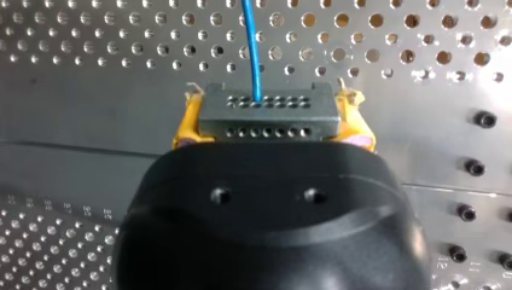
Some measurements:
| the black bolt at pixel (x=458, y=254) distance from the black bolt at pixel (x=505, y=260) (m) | 0.028 |
